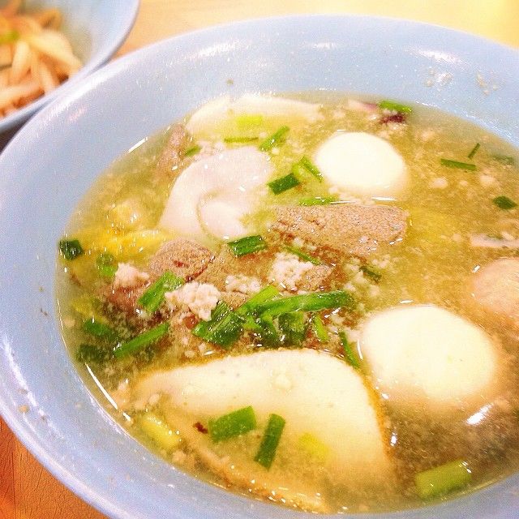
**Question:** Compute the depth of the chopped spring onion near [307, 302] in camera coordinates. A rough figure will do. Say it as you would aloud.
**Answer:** Twenty-one centimetres.

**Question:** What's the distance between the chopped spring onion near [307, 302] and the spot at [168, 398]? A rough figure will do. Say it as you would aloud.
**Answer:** Five centimetres.

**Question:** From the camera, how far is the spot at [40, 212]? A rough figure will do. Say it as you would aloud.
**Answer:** Twenty-one centimetres.

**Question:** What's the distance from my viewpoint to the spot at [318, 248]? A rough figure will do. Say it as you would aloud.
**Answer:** Twenty-two centimetres.

